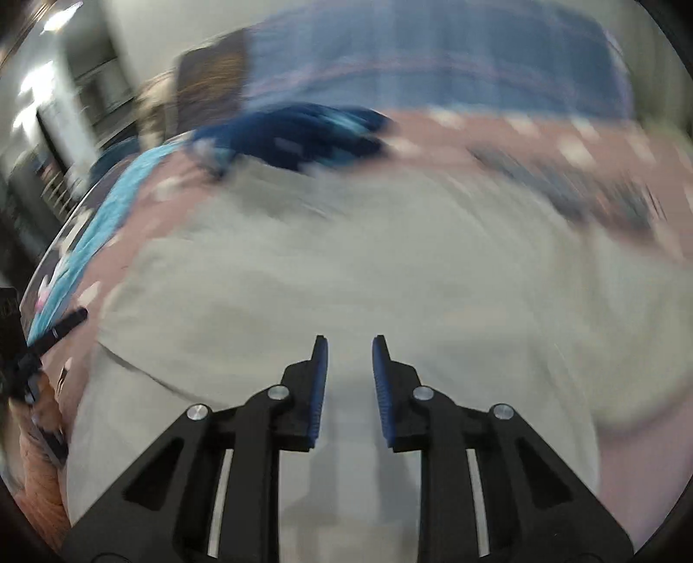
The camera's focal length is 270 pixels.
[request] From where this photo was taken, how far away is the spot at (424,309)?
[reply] 0.167 metres.
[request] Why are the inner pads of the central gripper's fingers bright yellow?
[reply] They're blue, not yellow.
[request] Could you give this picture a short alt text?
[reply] A black gripper hovers over a pale grey cloth spread out on a patterned surface.
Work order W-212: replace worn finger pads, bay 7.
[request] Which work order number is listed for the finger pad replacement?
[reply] W-212
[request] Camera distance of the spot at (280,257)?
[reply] 0.222 metres.
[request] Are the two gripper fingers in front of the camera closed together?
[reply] No, there is a gap between the two fingers.
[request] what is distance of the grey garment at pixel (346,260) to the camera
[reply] 0.210 metres.
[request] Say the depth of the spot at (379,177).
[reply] 0.277 metres.
